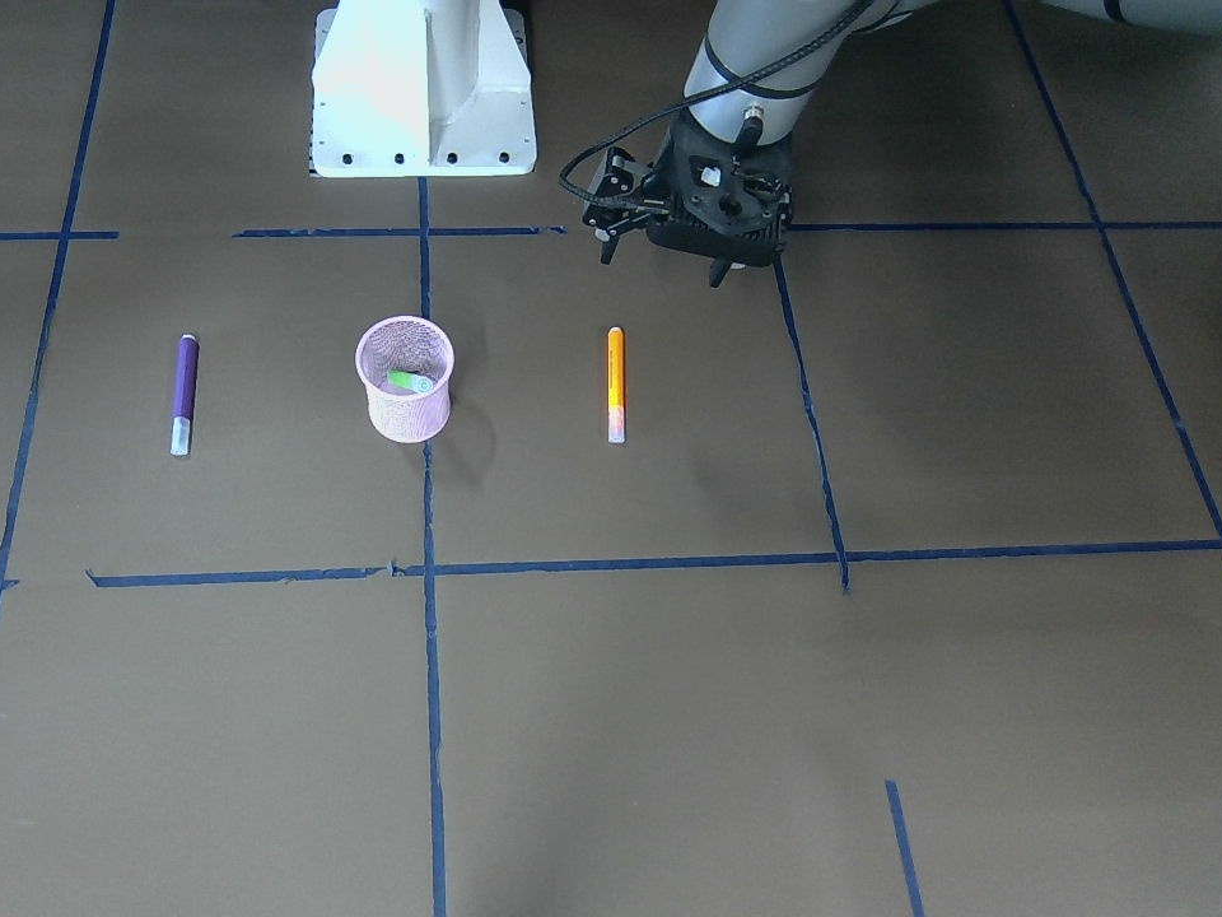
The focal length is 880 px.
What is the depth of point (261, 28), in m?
1.117
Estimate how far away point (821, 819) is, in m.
0.755
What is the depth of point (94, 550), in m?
0.826
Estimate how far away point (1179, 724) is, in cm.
80.8
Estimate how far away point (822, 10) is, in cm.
46.6
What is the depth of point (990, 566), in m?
0.859
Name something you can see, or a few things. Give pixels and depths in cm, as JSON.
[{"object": "orange highlighter pen", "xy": [616, 338], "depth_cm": 94.1}, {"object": "purple highlighter pen", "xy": [186, 368], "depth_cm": 90.1}]
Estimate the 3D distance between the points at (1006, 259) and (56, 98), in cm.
113.6
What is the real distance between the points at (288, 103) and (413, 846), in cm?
84.5
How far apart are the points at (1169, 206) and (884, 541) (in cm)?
61.7
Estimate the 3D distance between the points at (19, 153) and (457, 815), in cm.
87.7
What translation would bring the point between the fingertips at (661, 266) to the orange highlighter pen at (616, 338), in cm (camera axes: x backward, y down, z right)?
-21.9, 2.7, -0.5
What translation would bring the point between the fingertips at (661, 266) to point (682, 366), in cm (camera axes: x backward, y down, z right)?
-21.5, 5.7, 6.5
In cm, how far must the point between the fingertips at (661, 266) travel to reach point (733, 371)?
25.7
